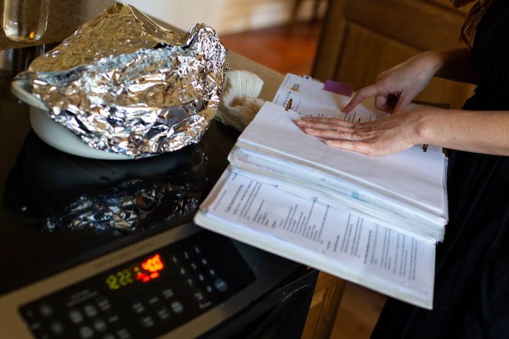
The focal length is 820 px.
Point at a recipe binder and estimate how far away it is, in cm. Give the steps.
Position in the image: (332, 197)
Edges: (233, 149), (433, 247)
Apparent span = √((433 - 233)² + (247 - 149)²) = 223 px
Actual span ≈ 26.4 cm
Distance from the camera = focal length × actual span / apparent span = 820 × 26.4 / 223 = 97.1 cm
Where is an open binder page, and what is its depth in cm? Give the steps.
Position in the image: (321, 236)
Edges: (209, 196), (432, 279)
Apparent span = √((432 - 209)² + (279 - 196)²) = 238 px
Actual span ≈ 26.7 cm
Distance from the camera = focal length × actual span / apparent span = 820 × 26.7 / 238 = 92.0 cm
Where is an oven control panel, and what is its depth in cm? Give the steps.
Position in the image: (144, 293)
Edges: (28, 326), (245, 263)
Apparent span = √((245 - 28)² + (326 - 263)²) = 226 px
Actual span ≈ 23.6 cm
Distance from the camera = focal length × actual span / apparent span = 820 × 23.6 / 226 = 85.6 cm
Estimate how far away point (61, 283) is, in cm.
83.2
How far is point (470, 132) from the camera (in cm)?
107.0
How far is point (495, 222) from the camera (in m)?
1.196
